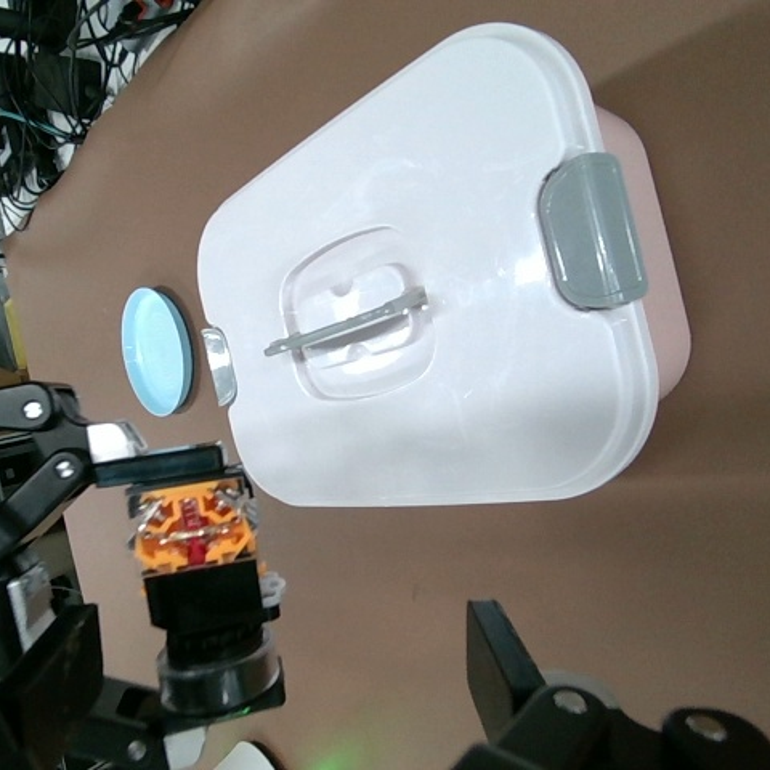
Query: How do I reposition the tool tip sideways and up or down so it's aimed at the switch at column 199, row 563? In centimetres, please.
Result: 2.2 centimeters to the left and 1.5 centimeters up
